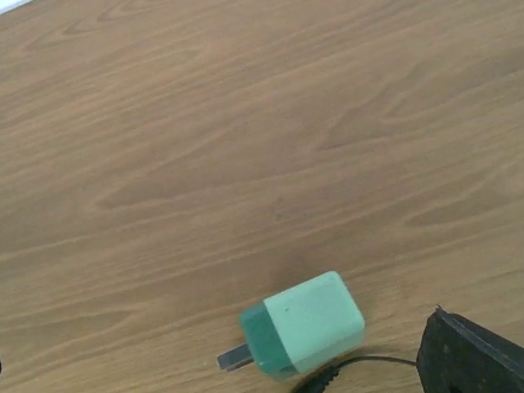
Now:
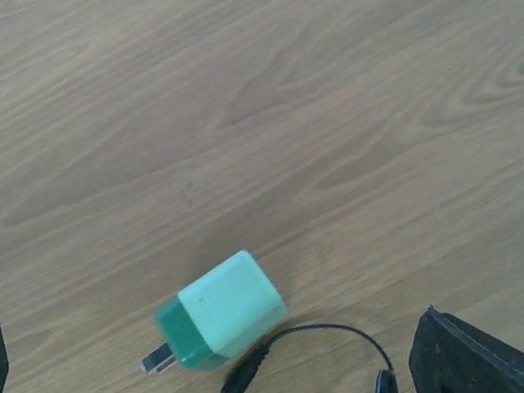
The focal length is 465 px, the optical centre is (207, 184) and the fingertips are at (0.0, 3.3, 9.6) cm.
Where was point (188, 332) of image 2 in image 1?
[270, 338]
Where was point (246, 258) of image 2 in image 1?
[335, 279]
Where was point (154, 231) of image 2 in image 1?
[240, 237]
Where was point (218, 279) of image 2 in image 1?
[305, 294]
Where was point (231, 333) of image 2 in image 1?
[311, 348]
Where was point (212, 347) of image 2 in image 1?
[291, 357]
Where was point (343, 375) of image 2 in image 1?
out of view
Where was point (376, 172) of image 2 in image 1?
[474, 219]
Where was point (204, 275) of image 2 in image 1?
[292, 287]
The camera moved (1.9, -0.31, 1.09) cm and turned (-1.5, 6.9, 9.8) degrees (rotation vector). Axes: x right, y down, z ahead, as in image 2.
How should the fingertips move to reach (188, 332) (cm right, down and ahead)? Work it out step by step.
In image 1: (270, 338)
Lens distortion: small
With the camera's turn undone = (270, 338) rotated by (1.5, -6.9, -9.8) degrees = (237, 315)
Parallax in x = 237 − 188 = 49 px
Pixels from centre = 237 − 207 = 30 px
Depth = (focal length × move right − pixels from centre × move ahead) / parallax = (465 × 1.9 − 30 × 1.09) / 49 = (883.5 − 32.7) / 49 = 850.8 / 49 = 17.4 cm
Right of the camera = (x − centre x) × depth / focal length = (188 − 207) × 17.4 / 465 = -0.7 cm
Down from the camera = (y − centre y) × depth / focal length = (332 − 184) × 17.4 / 465 = 5.5 cm
Offset = (right, down, depth) − fingertips = (-0.7, 5.5, 17.4) − (0.0, 3.3, 9.6) = (-0.7, 2.2, 7.8) cm
Between the fingers? no
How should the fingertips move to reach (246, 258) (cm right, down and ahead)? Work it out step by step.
In image 1: (335, 279)
Lens distortion: small
With the camera's turn undone = (335, 279) rotated by (1.5, -6.9, -9.8) degrees = (289, 246)
Parallax in x = 289 − 246 = 43 px
Pixels from centre = 289 − 207 = 82 px
Depth = (focal length × move right − pixels from centre × move ahead) / parallax = (465 × 1.9 − 82 × 1.09) / 43 = (883.5 − 89.38) / 43 = 794.12 / 43 = 18.5 cm
Right of the camera = (x − centre x) × depth / focal length = (246 − 207) × 18.5 / 465 = 1.6 cm
Down from the camera = (y − centre y) × depth / focal length = (258 − 184) × 18.5 / 465 = 2.9 cm
Offset = (right, down, depth) − fingertips = (1.6, 2.9, 18.5) − (0.0, 3.3, 9.6) = (1.6, -0.4, 8.9) cm
Between the fingers? no
